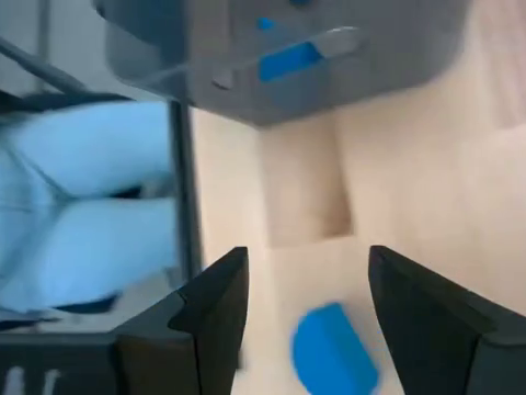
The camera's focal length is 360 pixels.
**Question:** Should the jaws be shifted right to match up with the blue half-round block at x=335, y=369? Answer yes or no.
**Answer:** Yes.

**Question:** How far is the blue half-round block at x=335, y=369 displaced vertically from the end effector's aim, in the end effector frame? I need it in centimeters. Positive means up.
**Answer:** -5.6

**Question:** How far ahead of the fingertips is the blue half-round block at x=335, y=369, measured along the gripper's pointing direction? I need it in centimeters.
**Answer:** 1.0

